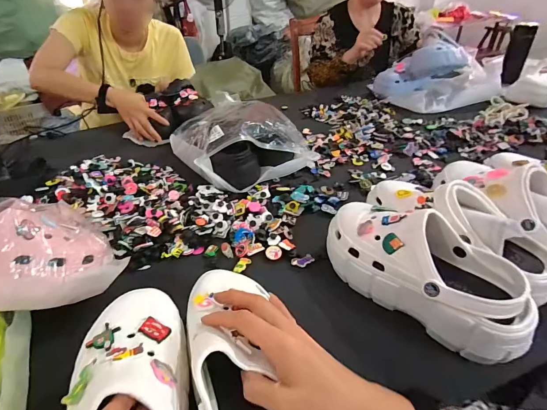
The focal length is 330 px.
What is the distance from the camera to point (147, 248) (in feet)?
1.73

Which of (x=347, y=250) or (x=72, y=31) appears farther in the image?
(x=72, y=31)

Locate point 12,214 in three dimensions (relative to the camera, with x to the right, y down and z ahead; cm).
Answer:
(-31.7, 1.2, 36.8)

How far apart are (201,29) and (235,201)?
236.5 centimetres

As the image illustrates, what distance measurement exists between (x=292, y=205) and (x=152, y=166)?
1.188 feet

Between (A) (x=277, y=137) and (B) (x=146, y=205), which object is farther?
(A) (x=277, y=137)

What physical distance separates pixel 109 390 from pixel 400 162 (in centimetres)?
71.6

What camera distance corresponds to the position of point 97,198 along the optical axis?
25.45 inches

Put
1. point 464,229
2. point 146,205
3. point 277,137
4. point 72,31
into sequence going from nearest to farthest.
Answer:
point 464,229
point 146,205
point 277,137
point 72,31

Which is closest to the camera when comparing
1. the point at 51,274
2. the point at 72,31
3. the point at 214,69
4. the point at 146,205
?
the point at 51,274

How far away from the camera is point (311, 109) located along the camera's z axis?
1018 mm

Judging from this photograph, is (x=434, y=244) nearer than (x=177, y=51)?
Yes

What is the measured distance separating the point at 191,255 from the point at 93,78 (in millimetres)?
785

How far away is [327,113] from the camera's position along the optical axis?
100.6 centimetres

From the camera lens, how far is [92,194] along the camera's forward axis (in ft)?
2.15

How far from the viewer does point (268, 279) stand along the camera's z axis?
49.3cm

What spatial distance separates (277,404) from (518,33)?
4.353 feet

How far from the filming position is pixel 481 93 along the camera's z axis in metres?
1.06

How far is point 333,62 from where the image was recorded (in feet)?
4.02

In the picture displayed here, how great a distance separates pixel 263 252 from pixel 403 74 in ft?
2.88

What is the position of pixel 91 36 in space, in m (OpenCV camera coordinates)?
(-0.541, -0.501, 0.885)

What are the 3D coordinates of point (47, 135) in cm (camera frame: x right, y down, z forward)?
(-68.1, -20.9, 90.8)

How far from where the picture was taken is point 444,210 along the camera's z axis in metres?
0.48
